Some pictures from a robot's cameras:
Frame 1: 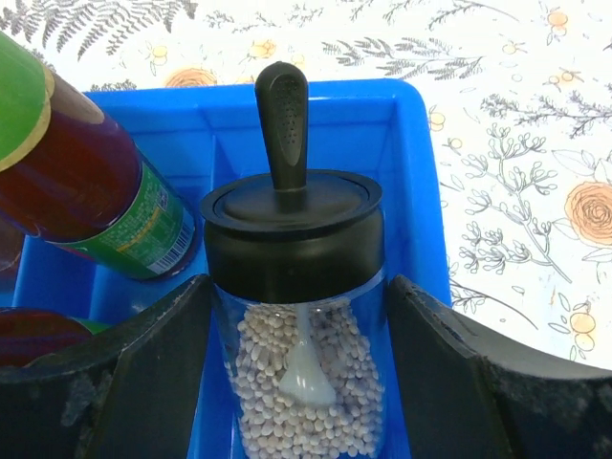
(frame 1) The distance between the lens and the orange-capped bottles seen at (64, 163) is 0.13 m.
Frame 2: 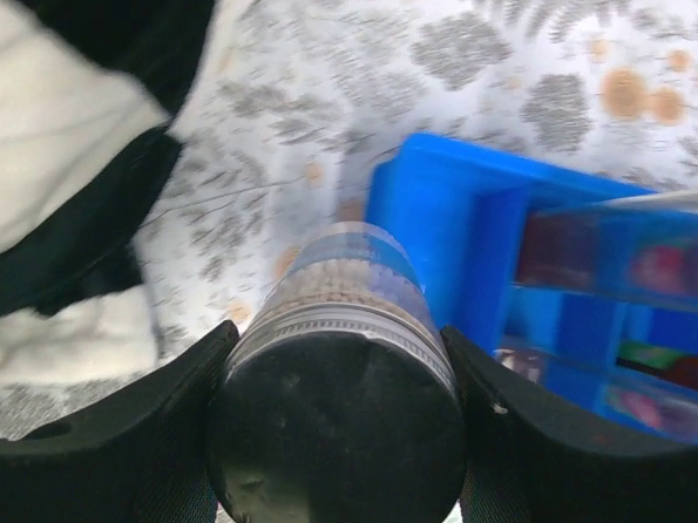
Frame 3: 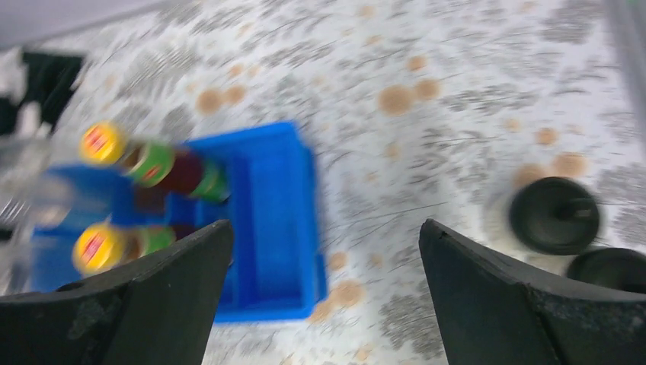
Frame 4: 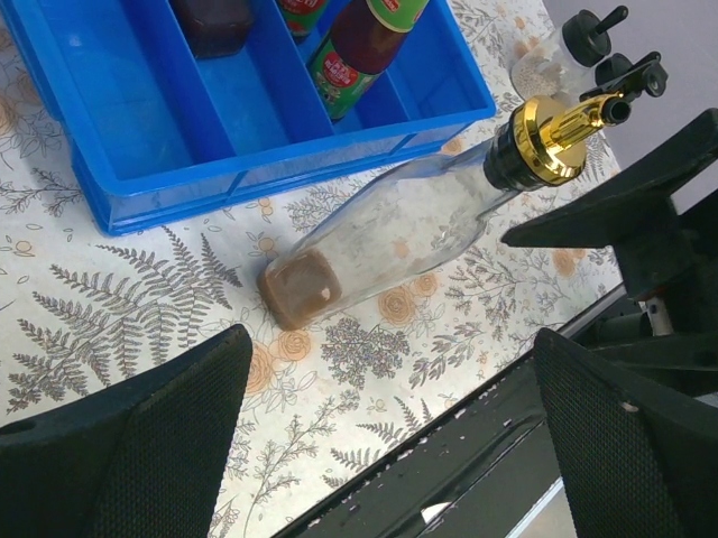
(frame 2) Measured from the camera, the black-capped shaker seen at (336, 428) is 0.09 m away.
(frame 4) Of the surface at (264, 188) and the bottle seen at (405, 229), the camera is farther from the surface at (264, 188).
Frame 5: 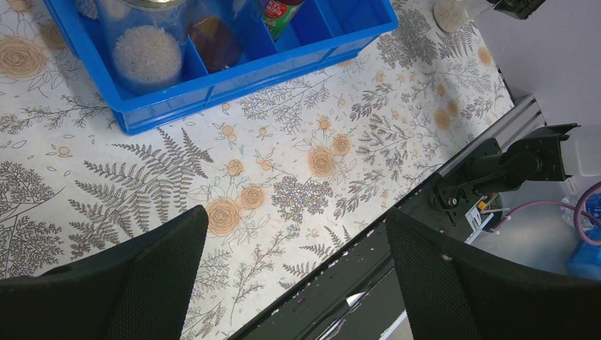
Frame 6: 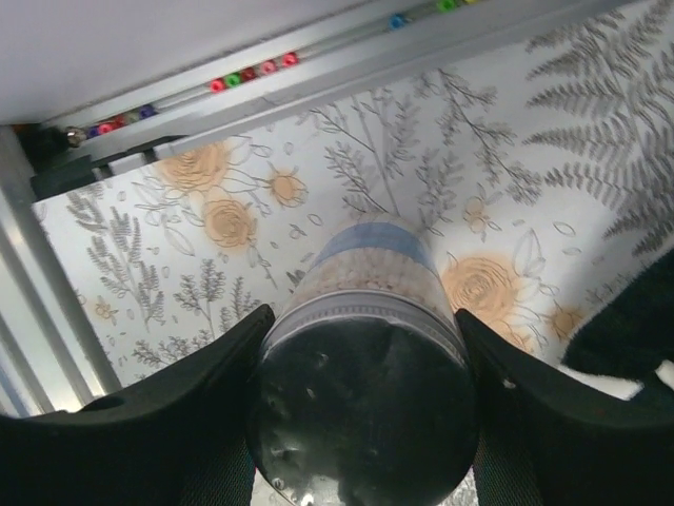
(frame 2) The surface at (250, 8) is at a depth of 0.34 m.
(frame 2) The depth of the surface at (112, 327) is 0.31 m.
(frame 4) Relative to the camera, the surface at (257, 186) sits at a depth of 0.38 m.
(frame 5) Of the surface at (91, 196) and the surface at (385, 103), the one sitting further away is the surface at (385, 103).
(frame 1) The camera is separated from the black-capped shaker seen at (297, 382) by 0.12 m.
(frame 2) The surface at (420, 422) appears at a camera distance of 0.09 m.
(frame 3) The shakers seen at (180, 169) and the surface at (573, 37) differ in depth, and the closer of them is the shakers seen at (180, 169).
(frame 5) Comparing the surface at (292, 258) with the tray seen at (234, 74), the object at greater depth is the surface at (292, 258).
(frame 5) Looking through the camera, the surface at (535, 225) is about 0.59 m away.
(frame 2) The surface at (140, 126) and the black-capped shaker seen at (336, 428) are 0.25 m apart.
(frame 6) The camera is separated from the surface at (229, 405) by 0.09 m.
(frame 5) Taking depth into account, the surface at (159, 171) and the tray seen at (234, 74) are 0.13 m apart.
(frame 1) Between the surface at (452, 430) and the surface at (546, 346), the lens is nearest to the surface at (452, 430).
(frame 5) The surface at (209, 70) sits 0.33 m from the camera.
